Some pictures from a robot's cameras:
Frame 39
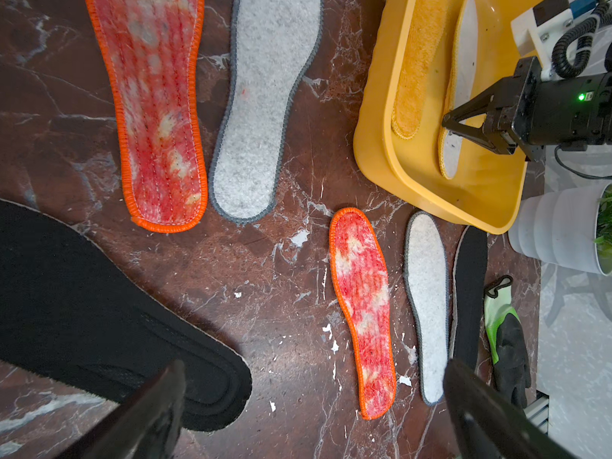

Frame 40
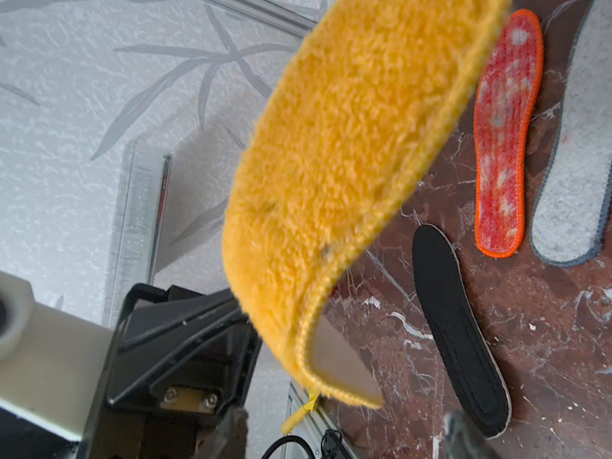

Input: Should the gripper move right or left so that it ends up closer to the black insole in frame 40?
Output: right
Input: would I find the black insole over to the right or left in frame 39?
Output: left
